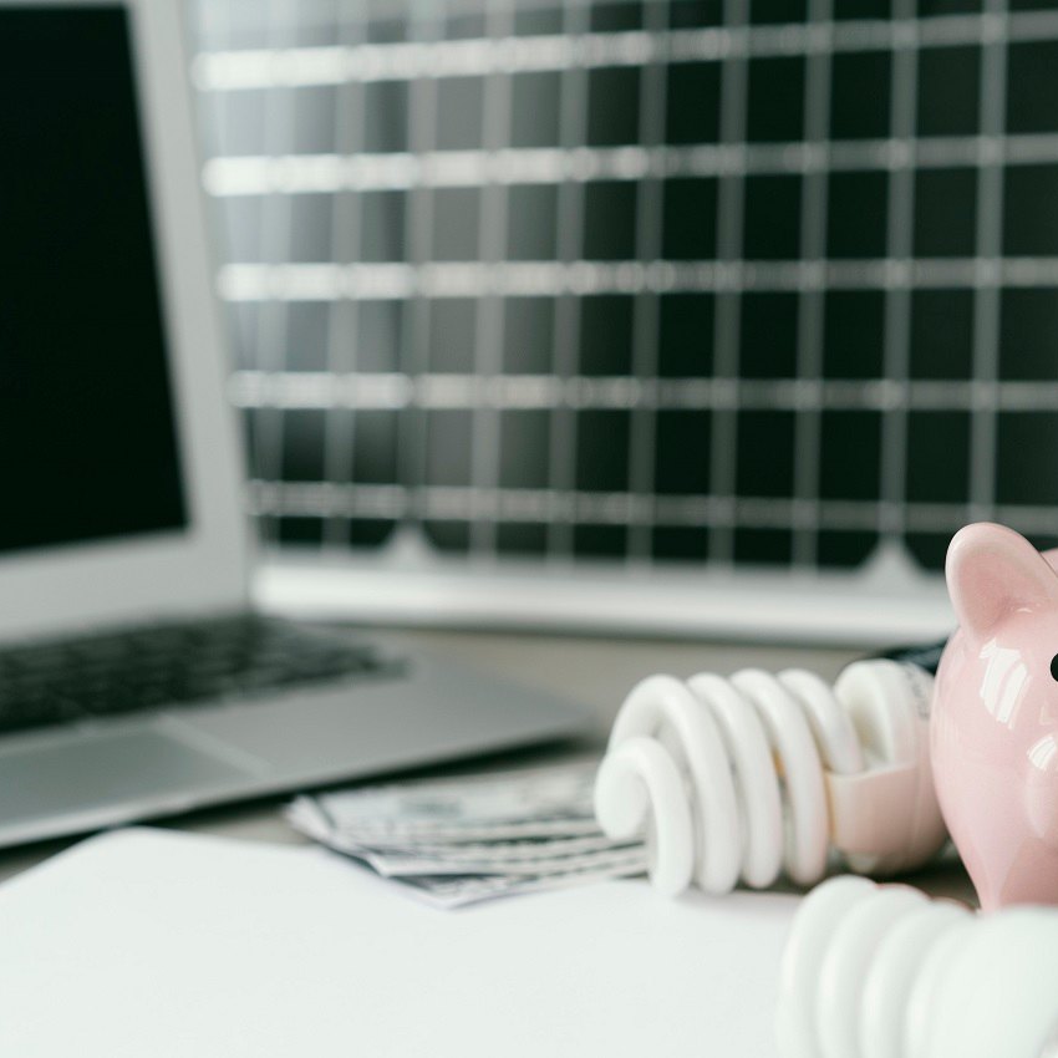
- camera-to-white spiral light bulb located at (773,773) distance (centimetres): 57
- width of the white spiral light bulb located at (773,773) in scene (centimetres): 5
